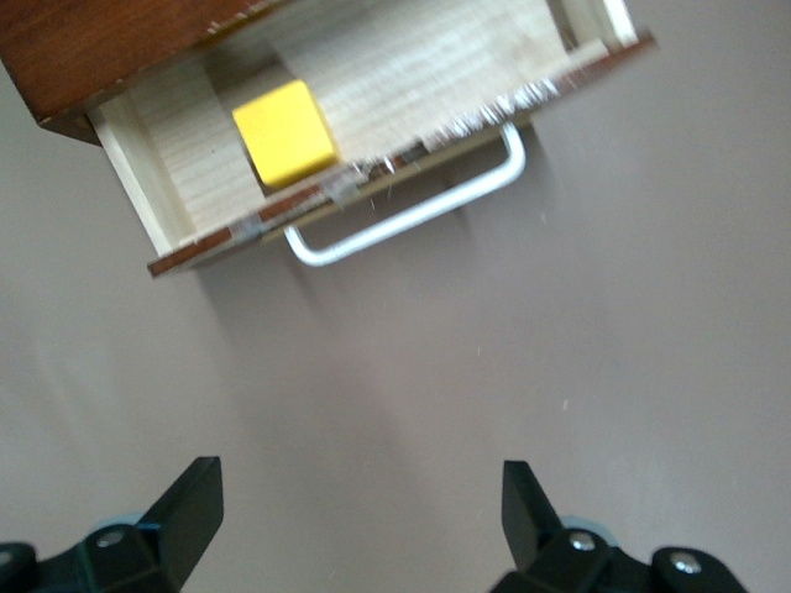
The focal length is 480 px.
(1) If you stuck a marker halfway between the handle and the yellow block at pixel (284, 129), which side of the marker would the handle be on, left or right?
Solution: right
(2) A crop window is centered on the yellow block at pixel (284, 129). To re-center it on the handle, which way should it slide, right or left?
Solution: right
